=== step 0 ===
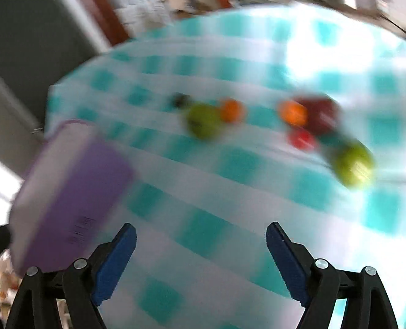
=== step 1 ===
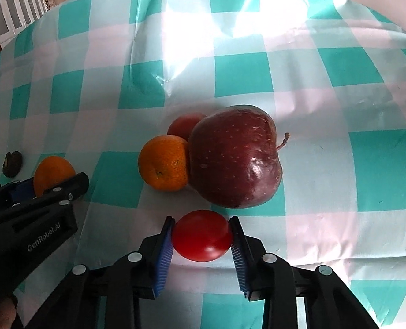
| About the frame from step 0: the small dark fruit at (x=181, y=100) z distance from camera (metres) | 0.391 |
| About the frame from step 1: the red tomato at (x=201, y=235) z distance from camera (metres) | 0.096 |
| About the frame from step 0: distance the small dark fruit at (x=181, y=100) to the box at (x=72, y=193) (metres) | 0.284 |
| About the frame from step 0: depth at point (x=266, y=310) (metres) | 0.150 |
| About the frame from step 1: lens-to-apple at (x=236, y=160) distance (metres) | 0.096 |
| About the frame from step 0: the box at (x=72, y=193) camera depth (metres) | 0.216 |
